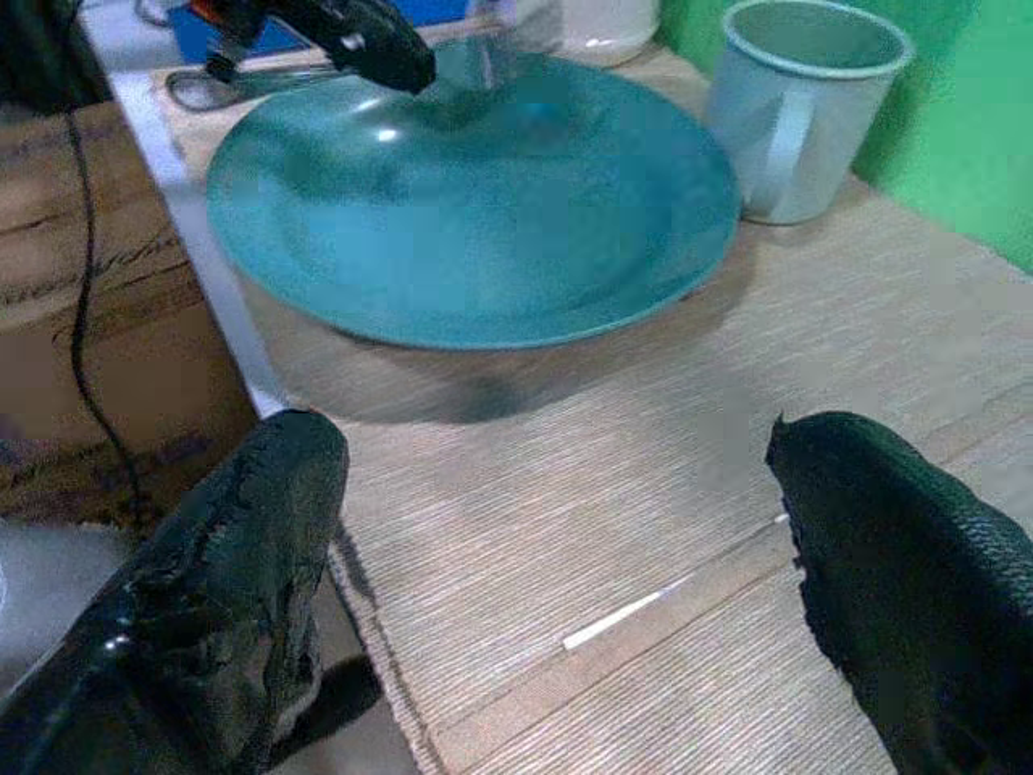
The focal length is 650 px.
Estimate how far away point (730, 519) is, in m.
0.223
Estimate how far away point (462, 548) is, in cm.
21.1
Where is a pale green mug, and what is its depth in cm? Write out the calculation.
Pixel: (798, 104)
Edges: (715, 62), (861, 143)
Size in pixels = √((861 - 715)² + (143 - 62)²) = 167 px
True size ≈ 7.7 cm
Depth = focal length · true size / size in pixels = 650 · 7.7 / 167 = 30.0 cm
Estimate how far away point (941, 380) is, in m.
0.266
